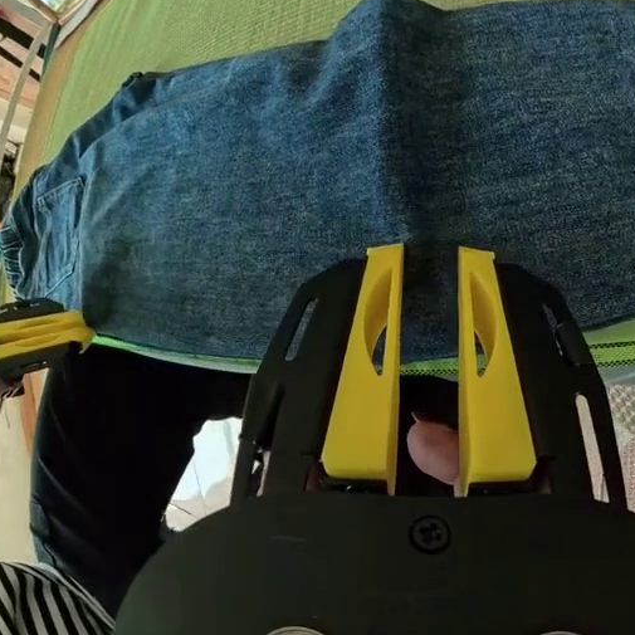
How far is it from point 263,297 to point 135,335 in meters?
0.196

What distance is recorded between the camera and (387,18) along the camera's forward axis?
202 millimetres

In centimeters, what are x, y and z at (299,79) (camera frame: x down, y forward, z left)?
(-19.4, 25.8, 2.7)

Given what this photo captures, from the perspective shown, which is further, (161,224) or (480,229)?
(161,224)

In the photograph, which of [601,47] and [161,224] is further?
[161,224]

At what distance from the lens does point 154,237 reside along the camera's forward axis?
372 millimetres

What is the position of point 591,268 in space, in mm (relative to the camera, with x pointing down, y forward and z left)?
(-24, 156, -152)

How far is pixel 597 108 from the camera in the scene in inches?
5.62

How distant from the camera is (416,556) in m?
0.046

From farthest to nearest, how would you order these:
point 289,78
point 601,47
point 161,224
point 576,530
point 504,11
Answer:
point 161,224 > point 289,78 > point 504,11 > point 601,47 > point 576,530

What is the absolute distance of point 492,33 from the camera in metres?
0.173

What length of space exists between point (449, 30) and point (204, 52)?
0.340m

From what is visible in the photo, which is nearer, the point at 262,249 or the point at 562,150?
the point at 562,150

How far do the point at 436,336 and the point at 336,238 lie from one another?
9.9 cm

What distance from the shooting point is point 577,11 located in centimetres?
13.6

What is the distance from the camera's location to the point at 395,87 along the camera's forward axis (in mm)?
209

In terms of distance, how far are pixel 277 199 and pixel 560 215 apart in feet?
0.685

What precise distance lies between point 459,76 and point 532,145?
73 millimetres

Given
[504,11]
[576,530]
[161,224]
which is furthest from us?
[161,224]

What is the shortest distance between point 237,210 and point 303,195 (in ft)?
0.234

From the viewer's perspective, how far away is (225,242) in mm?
308

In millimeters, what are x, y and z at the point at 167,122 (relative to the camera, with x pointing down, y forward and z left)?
(-208, 360, 185)

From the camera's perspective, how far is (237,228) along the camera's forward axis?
11.81 inches
